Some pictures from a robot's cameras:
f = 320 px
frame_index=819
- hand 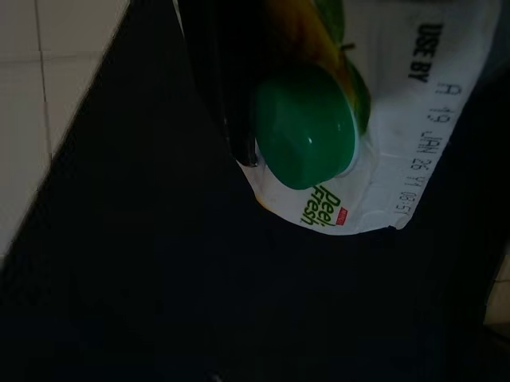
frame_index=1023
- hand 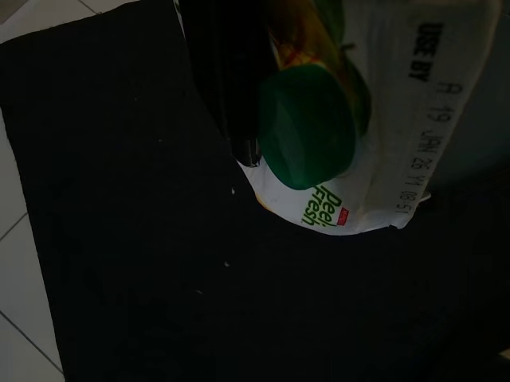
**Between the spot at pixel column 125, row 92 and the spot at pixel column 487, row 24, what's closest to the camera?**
The nearer one is the spot at pixel column 487, row 24.

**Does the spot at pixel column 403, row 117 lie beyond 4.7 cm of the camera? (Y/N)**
Y.

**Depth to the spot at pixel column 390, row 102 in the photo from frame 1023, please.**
I'd estimate 8.5 cm.

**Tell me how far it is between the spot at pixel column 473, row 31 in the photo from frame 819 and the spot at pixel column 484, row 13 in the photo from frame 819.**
Straight line: 0.5 cm.

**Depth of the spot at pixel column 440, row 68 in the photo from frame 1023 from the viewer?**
The camera is 8.1 cm from the spot at pixel column 440, row 68 in the photo from frame 1023.

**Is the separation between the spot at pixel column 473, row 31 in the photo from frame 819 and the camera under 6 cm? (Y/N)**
N.

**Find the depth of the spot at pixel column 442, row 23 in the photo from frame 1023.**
Close to 7.3 cm.

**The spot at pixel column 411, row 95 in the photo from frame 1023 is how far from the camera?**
8.5 cm or so.

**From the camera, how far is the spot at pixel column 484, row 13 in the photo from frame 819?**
7.9 cm from the camera.

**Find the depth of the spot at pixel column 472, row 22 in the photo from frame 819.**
Estimated at 8.2 cm.

